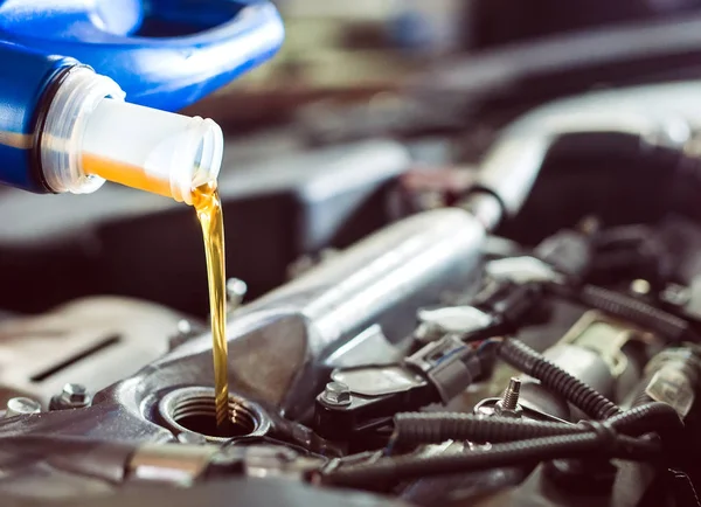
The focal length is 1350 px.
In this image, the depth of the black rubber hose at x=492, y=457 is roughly 56 centimeters.
